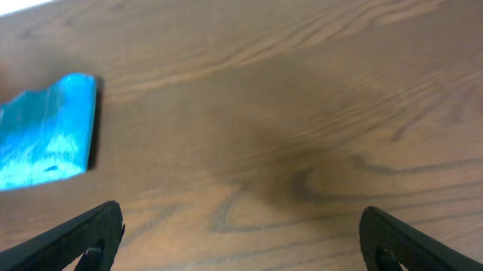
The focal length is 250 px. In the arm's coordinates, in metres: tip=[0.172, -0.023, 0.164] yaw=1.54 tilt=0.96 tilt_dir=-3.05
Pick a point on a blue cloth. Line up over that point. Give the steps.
Blue cloth: pixel (47, 116)
Going straight down, the gripper lands at: (268, 254)
Gap right in the picture ≈ -0.295 m
Gap up in the picture ≈ 0.172 m
Picture right, in the arm's axes = (cos(yaw), sin(yaw)) = (cos(1.54), sin(1.54)) = (0.031, 1.000)
Picture up, in the arm's axes = (-sin(yaw), cos(yaw)) = (-1.000, 0.031)
Move = gap right × picture right + gap up × picture up = -0.295 × (0.031, 1.000) + 0.172 × (-1.000, 0.031) = (-0.181, -0.290) m
Goal = tip + move = (0.172, -0.023) + (-0.181, -0.290) = (-0.009, -0.313) m
Length of the move = √((-0.181)² + (-0.290)²) = 0.342 m
Lined up to begin with (within 0.02 m)? 0.342 ≥ 0.02, so no
